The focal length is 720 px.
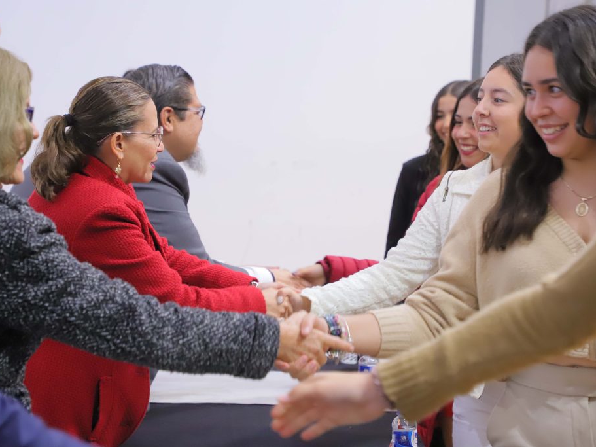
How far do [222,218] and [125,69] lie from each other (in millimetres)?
1035

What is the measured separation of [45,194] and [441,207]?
113 centimetres

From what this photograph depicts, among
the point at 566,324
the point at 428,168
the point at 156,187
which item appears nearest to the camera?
the point at 566,324

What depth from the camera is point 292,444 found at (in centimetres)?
203

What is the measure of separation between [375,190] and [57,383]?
2.86m

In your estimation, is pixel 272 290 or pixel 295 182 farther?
pixel 295 182

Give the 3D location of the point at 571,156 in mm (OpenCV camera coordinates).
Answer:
(594, -146, 1574)

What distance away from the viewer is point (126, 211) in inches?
75.9

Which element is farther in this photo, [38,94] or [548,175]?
[38,94]

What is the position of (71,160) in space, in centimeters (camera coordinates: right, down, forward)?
(-64, -18, 205)

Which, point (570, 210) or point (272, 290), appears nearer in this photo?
point (570, 210)

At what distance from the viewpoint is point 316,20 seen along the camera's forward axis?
429 centimetres

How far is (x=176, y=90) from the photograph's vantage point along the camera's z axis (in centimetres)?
324

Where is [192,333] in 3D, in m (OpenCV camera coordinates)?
(-0.18, 0.19, 1.26)

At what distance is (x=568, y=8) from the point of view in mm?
1595

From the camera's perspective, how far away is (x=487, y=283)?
155 cm

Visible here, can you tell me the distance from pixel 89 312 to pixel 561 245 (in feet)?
3.05

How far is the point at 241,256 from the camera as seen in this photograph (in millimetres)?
4338

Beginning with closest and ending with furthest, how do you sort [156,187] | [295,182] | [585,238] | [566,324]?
[566,324] < [585,238] < [156,187] < [295,182]

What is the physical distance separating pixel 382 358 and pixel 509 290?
0.37 m

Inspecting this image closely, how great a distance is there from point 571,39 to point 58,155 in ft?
4.49

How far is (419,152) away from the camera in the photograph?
14.4ft

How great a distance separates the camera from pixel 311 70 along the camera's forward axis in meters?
4.31
